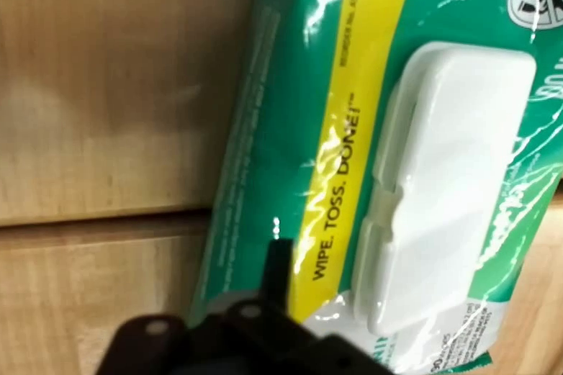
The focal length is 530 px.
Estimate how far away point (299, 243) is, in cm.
17.9
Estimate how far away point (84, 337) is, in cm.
22.4
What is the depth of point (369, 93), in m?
0.166
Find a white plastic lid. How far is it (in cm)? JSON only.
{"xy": [458, 101], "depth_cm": 17.5}
